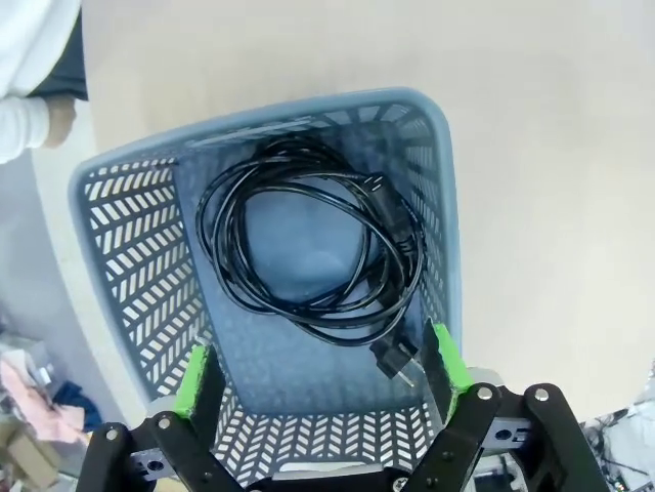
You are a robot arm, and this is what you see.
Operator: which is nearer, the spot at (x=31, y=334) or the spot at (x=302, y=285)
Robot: The spot at (x=302, y=285).
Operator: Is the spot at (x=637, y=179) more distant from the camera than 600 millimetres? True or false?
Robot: False.
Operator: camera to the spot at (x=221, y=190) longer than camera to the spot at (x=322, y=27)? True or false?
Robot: True.
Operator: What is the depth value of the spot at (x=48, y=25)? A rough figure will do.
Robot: Approx. 251 millimetres.
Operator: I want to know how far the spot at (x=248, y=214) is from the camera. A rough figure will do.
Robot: Approx. 315 millimetres.
